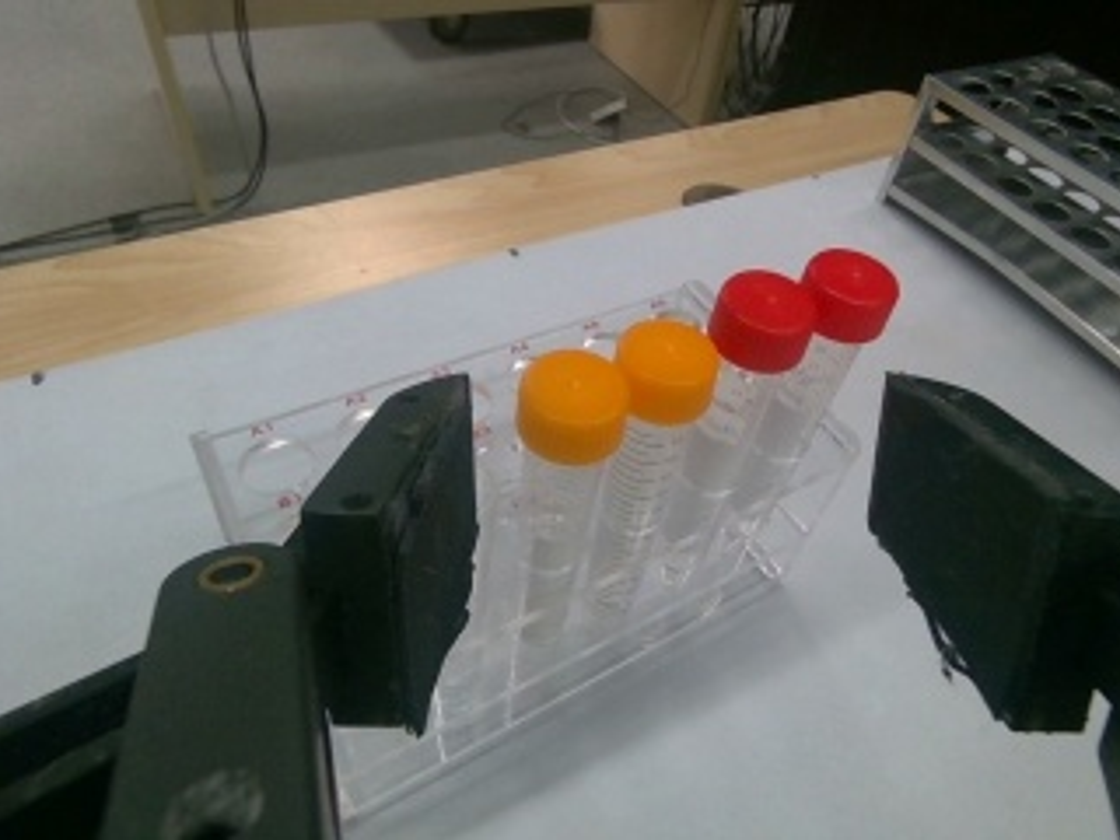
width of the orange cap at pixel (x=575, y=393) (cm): 2.0
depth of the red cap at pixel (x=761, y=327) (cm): 15.0
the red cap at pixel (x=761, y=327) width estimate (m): 0.020
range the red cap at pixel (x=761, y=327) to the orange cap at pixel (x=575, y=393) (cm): 4.0
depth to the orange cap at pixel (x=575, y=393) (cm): 13.9
